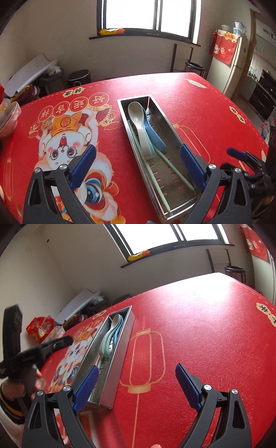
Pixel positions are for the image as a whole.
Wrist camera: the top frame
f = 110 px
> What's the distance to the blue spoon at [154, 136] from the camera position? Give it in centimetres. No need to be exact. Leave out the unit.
22
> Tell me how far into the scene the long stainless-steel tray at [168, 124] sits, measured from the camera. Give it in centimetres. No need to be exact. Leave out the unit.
22
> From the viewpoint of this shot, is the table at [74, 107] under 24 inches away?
yes
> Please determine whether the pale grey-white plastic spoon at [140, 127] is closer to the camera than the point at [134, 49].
yes
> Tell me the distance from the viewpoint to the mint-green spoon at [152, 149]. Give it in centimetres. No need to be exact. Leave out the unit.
20
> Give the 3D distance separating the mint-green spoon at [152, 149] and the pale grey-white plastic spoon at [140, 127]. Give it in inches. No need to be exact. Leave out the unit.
2
